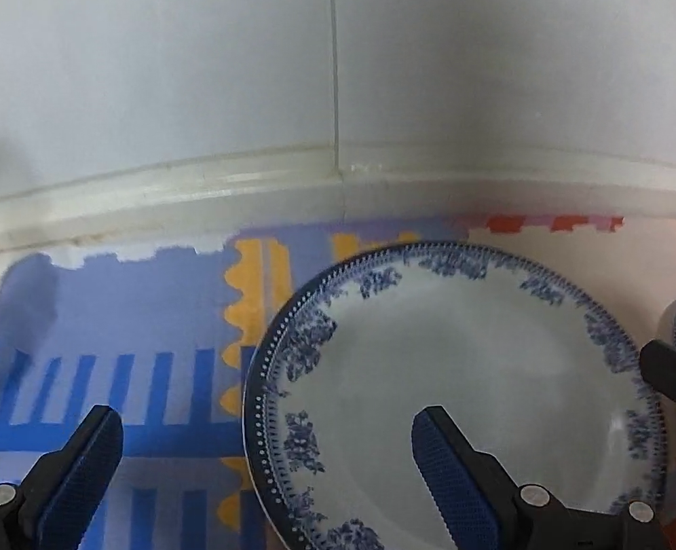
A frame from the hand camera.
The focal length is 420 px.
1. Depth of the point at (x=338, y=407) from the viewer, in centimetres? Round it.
18
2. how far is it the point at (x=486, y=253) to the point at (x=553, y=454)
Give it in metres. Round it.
0.13
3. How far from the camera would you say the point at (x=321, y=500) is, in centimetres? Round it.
14
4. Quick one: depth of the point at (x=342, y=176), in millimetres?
265
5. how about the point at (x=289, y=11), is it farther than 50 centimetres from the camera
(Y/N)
N
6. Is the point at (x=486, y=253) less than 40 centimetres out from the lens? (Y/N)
Y
